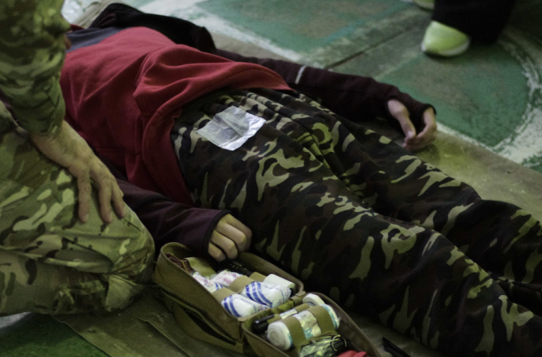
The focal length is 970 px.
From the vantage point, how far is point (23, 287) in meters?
1.88

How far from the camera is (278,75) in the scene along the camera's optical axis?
2.30m

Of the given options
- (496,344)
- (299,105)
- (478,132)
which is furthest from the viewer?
(478,132)

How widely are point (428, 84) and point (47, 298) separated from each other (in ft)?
4.82

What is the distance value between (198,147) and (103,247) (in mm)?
304

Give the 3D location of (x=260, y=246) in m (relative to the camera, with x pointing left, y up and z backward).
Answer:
(0.02, -0.14, -1.99)

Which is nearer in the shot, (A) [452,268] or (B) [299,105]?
(A) [452,268]

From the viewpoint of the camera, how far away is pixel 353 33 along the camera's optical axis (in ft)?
10.4

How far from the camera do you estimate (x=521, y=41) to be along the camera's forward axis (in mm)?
3192

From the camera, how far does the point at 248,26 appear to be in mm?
3181

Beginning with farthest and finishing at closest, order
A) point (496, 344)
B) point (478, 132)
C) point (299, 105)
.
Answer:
point (478, 132)
point (299, 105)
point (496, 344)

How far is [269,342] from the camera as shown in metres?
1.79

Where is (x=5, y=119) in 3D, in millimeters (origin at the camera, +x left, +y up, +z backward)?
(484, 107, -1768)

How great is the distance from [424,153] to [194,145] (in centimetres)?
76

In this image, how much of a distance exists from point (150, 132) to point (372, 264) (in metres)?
0.57

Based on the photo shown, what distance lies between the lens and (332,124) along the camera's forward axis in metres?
2.17

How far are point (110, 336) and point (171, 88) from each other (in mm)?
543

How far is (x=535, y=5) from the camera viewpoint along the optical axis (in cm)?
340

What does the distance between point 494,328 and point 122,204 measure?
2.53ft

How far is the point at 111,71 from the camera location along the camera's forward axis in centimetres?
216

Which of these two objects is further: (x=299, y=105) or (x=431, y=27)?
(x=431, y=27)

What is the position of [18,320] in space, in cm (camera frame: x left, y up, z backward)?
(52, -29, -199)

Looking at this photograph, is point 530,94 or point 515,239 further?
point 530,94
